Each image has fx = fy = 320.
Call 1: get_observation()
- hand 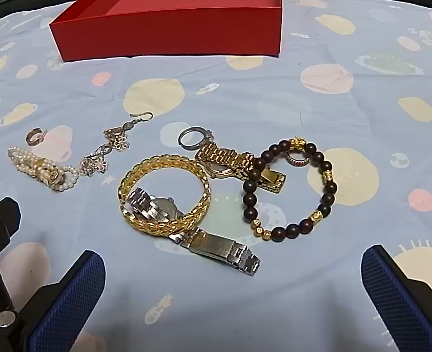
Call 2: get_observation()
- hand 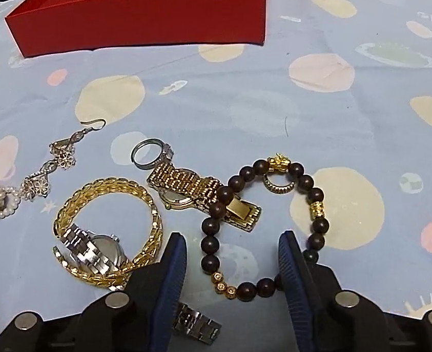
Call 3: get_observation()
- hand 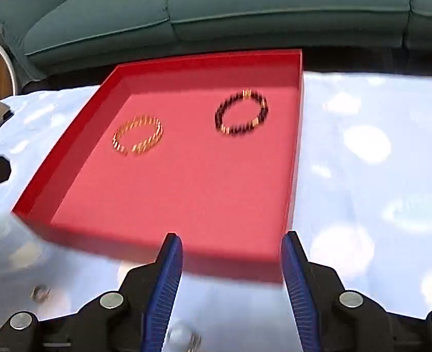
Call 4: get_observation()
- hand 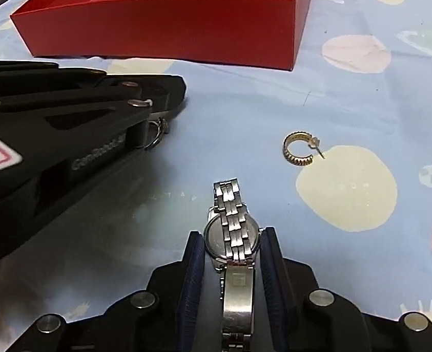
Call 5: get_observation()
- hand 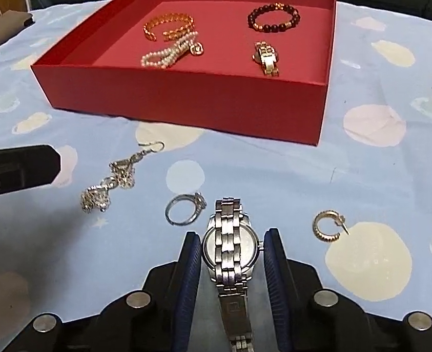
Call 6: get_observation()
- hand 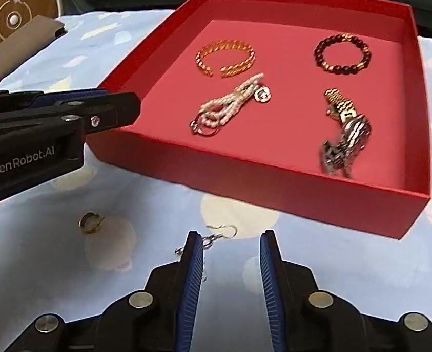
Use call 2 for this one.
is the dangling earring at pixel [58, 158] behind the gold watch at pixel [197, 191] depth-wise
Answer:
Yes
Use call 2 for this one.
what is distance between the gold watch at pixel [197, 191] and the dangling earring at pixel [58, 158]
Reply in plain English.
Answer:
Straight-line distance, the gold watch at pixel [197, 191] to the dangling earring at pixel [58, 158]: 97mm.
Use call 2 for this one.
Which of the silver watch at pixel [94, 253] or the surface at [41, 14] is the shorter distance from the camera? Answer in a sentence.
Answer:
Of the silver watch at pixel [94, 253] and the surface at [41, 14], nearest the camera position is the silver watch at pixel [94, 253].
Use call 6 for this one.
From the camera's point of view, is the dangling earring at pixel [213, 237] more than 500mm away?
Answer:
No
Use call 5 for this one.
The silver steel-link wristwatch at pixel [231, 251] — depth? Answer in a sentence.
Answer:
In camera coordinates, the silver steel-link wristwatch at pixel [231, 251] has a depth of 121mm.
